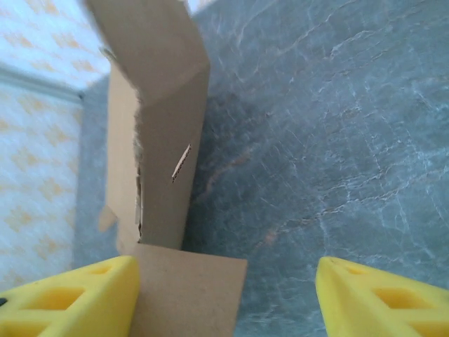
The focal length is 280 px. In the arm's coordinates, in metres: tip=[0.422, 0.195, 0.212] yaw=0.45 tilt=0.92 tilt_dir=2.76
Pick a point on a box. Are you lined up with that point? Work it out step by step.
Box: at (189, 298)
Going straight down, the gripper lands at: (233, 268)
Error right in the picture ≈ -0.010 m
Error up in the picture ≈ -0.010 m
Picture right, in the arm's axes = (cos(yaw), sin(yaw)) = (cos(0.45), sin(0.45)) = (0.900, 0.435)
Picture up, in the arm's axes = (-sin(yaw), cos(yaw)) = (-0.435, 0.900)
Move = error right × picture right + error up × picture up = -0.010 × (0.900, 0.435) + (-0.010) × (-0.435, 0.900) = (-0.005, -0.013) m
New position = tip + move = (0.422, 0.195) + (-0.005, -0.013) = (0.417, 0.182) m
Distance to move = √((-0.005)² + (-0.013)²) = 0.014 m
Lined up (within 0.02 m)? 0.014 < 0.02, so yes
